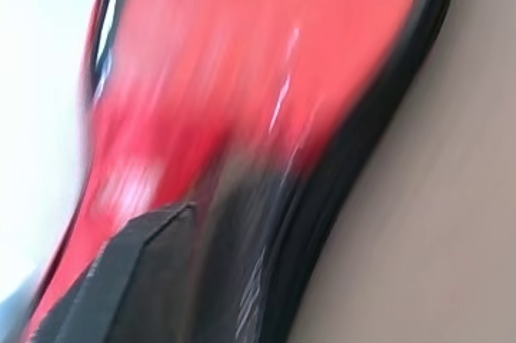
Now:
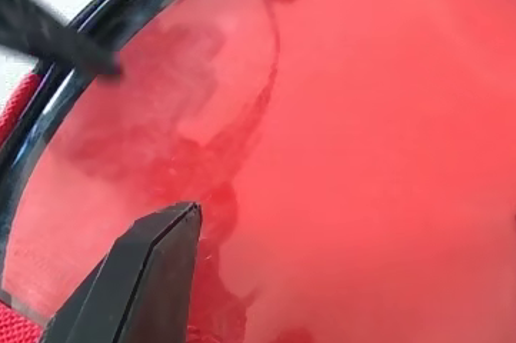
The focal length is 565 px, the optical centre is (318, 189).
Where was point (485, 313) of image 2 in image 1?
out of view
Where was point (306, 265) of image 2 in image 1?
[278, 12]
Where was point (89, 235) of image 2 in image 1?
[172, 43]
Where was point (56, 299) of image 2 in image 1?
[165, 79]
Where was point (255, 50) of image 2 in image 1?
out of view
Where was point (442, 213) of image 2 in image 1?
out of view
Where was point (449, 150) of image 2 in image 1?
out of view
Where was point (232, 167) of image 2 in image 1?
out of view
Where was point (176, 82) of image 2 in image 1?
out of view
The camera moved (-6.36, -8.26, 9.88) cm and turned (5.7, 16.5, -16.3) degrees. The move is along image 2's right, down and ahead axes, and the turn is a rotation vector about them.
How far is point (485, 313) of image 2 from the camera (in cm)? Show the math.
In image 1: out of view, so can't triangulate
Depth ~ 12.9 cm
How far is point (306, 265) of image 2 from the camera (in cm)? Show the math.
In image 1: (278, 12)
Lens distortion: small
With the camera's turn undone = (278, 12) rotated by (-5.7, -16.5, 16.3) degrees = (158, 37)
Disparity in y = 37 - 265 = -228 px
Pixels from centre = 37 - 189 = -152 px
Depth = (focal length * move down - pixels from centre * move ahead) / disparity = (565 * (-8.26) - (-152) * 9.88) / (-228) = (-4666.9 - (-1501.76)) / (-228) = -3165.14 / (-228) = 13.9 cm
